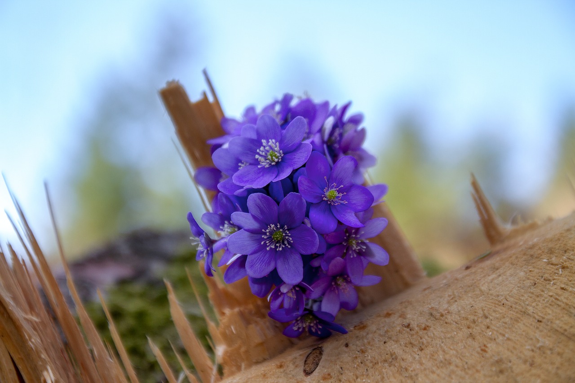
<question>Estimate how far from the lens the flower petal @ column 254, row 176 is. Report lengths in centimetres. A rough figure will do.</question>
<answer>About 16 centimetres</answer>
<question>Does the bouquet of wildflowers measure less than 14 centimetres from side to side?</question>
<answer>Yes</answer>
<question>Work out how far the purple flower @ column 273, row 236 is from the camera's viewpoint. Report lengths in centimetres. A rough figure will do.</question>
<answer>About 16 centimetres</answer>
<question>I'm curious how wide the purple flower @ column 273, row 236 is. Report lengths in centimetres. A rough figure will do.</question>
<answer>About 3 centimetres</answer>
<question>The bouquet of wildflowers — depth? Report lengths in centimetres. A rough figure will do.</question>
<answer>About 16 centimetres</answer>
